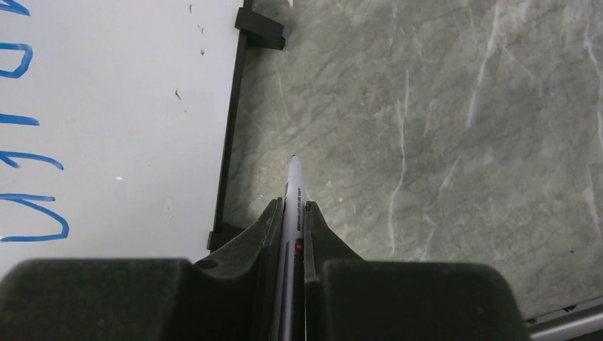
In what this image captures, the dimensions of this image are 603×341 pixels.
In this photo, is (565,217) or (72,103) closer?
(72,103)

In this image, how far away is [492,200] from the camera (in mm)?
212

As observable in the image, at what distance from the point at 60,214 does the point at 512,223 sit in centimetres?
29.5

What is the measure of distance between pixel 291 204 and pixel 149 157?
11.7 cm

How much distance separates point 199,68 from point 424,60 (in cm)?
15.2

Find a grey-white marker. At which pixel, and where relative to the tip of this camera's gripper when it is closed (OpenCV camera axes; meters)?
[294,177], offset (-0.001, -0.014, 0.015)

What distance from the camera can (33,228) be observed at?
0.184m

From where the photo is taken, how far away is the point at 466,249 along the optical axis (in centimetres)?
21.8

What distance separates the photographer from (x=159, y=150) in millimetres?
200

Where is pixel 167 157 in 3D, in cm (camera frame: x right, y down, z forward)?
(-9.2, -0.8, 20.3)

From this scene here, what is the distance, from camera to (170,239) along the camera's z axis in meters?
0.213

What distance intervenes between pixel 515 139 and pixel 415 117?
0.067 m

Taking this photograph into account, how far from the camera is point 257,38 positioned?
8.42 inches

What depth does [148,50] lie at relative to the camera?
0.188m

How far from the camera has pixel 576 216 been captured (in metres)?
0.203

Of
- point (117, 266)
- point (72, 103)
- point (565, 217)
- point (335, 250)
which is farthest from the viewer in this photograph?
point (565, 217)

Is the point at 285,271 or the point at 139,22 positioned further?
the point at 139,22

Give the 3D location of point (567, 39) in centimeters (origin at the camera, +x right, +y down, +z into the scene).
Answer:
(16.7, -8.3, 19.6)
